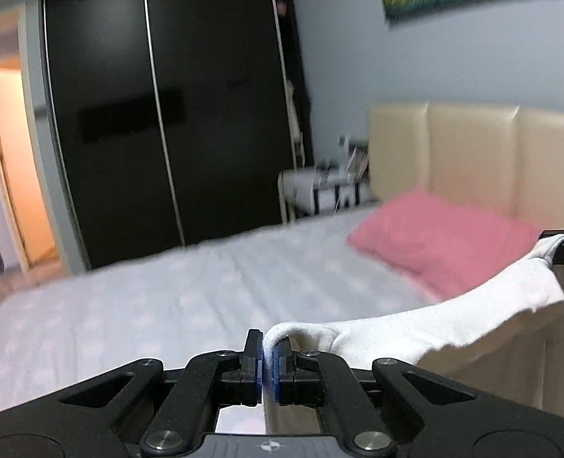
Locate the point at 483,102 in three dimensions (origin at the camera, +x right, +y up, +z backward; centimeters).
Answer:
(77.7, 49.8, -114.1)

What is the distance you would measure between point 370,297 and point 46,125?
2131mm

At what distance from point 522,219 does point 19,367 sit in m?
1.67

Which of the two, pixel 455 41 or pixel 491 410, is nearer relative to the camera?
pixel 491 410

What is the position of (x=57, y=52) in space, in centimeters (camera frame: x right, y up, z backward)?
(-144.9, 119.6, -176.1)

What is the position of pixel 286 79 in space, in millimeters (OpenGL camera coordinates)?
(39, 1084, -2392)

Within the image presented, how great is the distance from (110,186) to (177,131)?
0.57m

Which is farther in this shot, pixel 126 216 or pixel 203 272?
pixel 126 216

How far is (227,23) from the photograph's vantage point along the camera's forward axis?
84.03 inches

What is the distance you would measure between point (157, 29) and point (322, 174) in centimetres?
146.6

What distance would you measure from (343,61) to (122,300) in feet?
5.90

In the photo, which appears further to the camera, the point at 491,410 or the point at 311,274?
the point at 311,274

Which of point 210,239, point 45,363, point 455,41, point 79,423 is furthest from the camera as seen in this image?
point 210,239

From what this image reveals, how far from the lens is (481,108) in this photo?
109.4cm

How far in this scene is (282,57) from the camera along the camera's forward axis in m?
2.34

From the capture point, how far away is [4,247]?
2730 millimetres

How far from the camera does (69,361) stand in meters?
0.79

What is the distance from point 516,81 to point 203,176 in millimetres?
1937

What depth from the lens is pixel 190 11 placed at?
2.02 metres

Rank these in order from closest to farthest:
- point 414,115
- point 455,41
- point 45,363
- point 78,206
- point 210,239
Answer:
point 45,363 → point 455,41 → point 414,115 → point 78,206 → point 210,239

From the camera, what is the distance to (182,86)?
2.14 m

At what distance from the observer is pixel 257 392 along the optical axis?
0.09 m

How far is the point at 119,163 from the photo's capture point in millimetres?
2115
